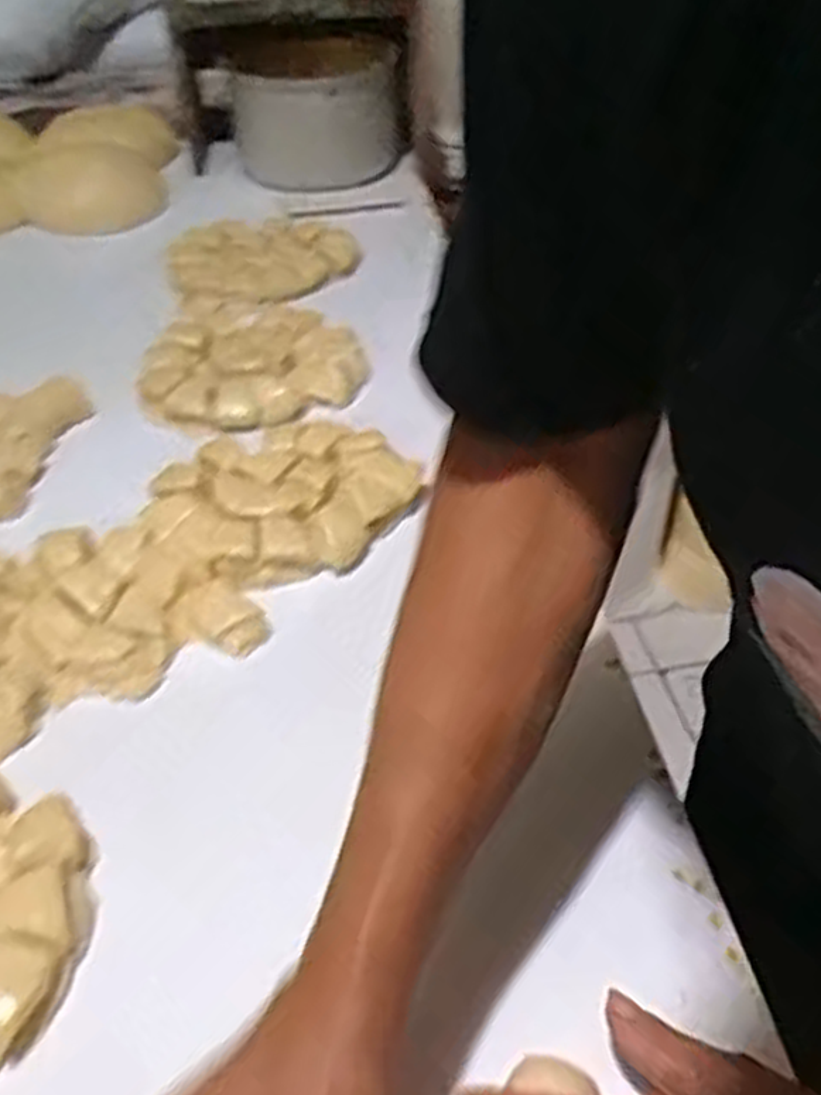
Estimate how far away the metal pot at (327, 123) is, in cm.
132.9
